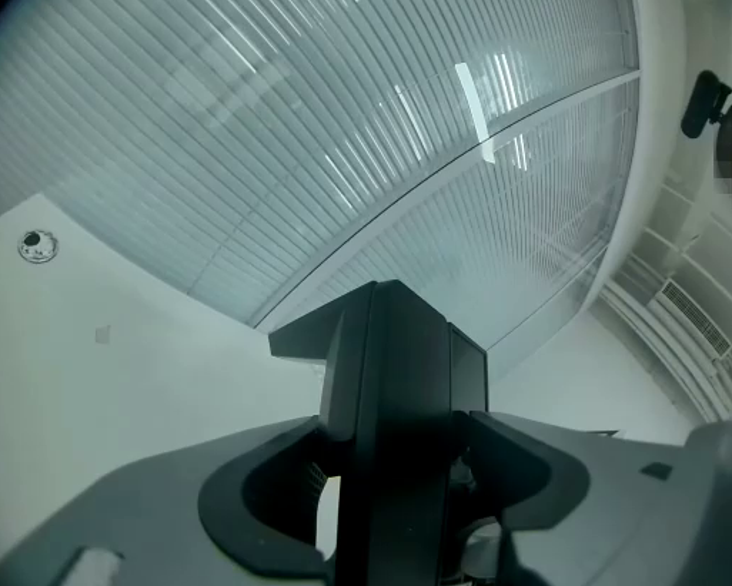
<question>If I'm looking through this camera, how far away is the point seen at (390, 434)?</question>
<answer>about 8.0 cm</answer>
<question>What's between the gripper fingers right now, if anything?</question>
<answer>A black, boxy plastic-looking object</answer>
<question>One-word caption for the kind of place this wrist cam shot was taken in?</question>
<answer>Indoors</answer>
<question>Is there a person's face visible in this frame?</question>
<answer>No, no face in view</answer>
